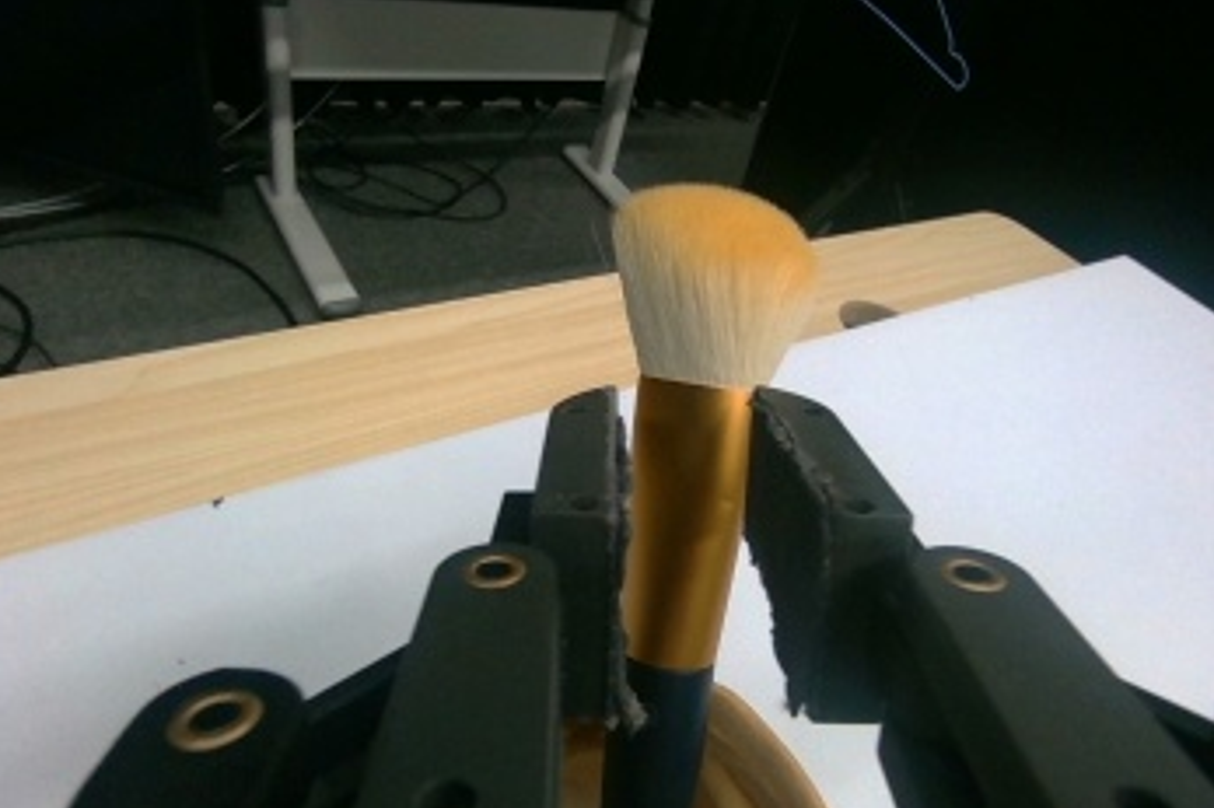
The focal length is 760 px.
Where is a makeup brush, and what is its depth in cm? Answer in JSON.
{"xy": [715, 257], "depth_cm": 9.1}
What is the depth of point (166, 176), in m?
1.271
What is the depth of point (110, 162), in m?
1.274
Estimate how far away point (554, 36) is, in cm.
159.8
